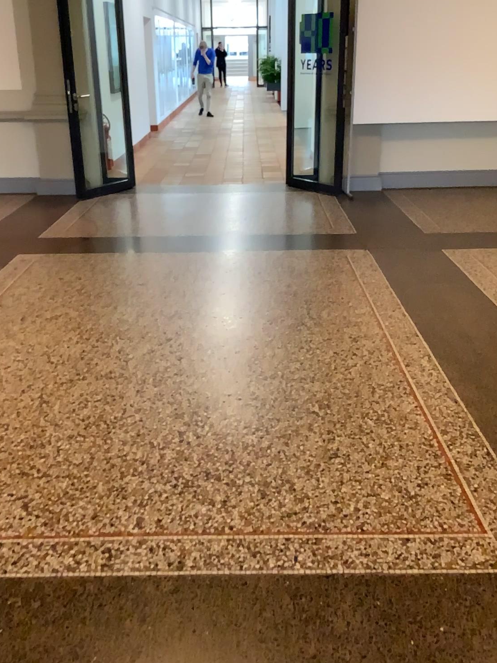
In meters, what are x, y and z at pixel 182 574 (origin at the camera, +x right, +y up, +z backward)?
(-0.20, -0.72, -2.17)

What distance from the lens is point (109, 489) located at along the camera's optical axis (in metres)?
2.58

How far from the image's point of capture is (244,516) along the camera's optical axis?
243cm

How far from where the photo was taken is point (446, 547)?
2.27 metres

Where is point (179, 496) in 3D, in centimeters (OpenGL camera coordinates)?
(-24, -58, -254)

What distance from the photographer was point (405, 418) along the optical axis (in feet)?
10.1

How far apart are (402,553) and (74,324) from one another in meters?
2.51

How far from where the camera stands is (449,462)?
8.96 ft

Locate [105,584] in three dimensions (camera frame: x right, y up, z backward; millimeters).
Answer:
(-420, -742, -2127)

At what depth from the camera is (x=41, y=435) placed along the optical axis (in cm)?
294

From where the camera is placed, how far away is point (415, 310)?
4.29 metres

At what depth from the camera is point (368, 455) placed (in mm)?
2788

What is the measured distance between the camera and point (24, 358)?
370 centimetres

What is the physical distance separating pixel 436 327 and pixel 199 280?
1.63m

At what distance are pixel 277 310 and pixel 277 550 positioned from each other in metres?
2.21

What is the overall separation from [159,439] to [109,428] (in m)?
0.24

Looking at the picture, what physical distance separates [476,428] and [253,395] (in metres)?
0.97
